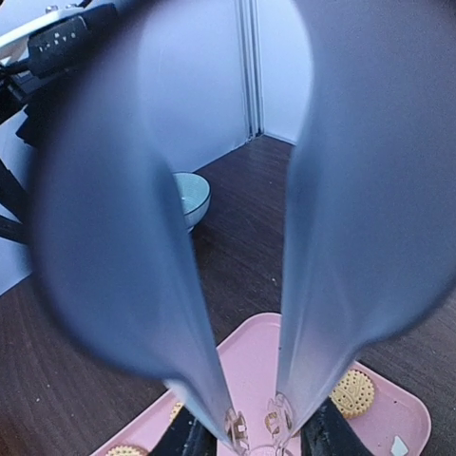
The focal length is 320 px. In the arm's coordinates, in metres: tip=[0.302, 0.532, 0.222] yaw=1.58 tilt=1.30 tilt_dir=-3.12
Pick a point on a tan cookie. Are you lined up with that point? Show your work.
Tan cookie: at (353, 396)
Where the gripper would land if it went straight down: below the image
Gap right in the image ≈ 0.075 m
Gap up in the image ≈ 0.063 m
Image right, in the arm's axes = (cos(yaw), sin(yaw)) = (cos(1.58), sin(1.58)) = (-0.009, 1.000)
Image up, in the arm's axes = (-sin(yaw), cos(yaw)) = (-1.000, -0.009)
Move = gap right * image right + gap up * image up = 0.075 * (-0.009, 1.000) + 0.063 * (-1.000, -0.009) = (-0.064, 0.074) m
Goal = tip + move = (0.302, 0.532) + (-0.064, 0.074) = (0.238, 0.606) m
Length of the move = sqrt((-0.064)^2 + 0.074^2) = 0.098 m
Lined up (within 0.02 m)? 0.098 >= 0.02, so no
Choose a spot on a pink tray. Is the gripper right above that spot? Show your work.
Pink tray: at (250, 351)
Where the gripper would land if it went straight down: below the image
Gap right in the image ≈ -0.021 m
Gap up in the image ≈ 0.124 m
Image right, in the arm's axes = (cos(yaw), sin(yaw)) = (cos(1.58), sin(1.58)) = (-0.009, 1.000)
Image up, in the arm's axes = (-sin(yaw), cos(yaw)) = (-1.000, -0.009)
Move = gap right * image right + gap up * image up = -0.021 * (-0.009, 1.000) + 0.124 * (-1.000, -0.009) = (-0.124, -0.022) m
Goal = tip + move = (0.302, 0.532) + (-0.124, -0.022) = (0.178, 0.510) m
Length of the move = sqrt((-0.124)^2 + (-0.022)^2) = 0.126 m
Lined up (within 0.02 m)? 0.126 >= 0.02, so no
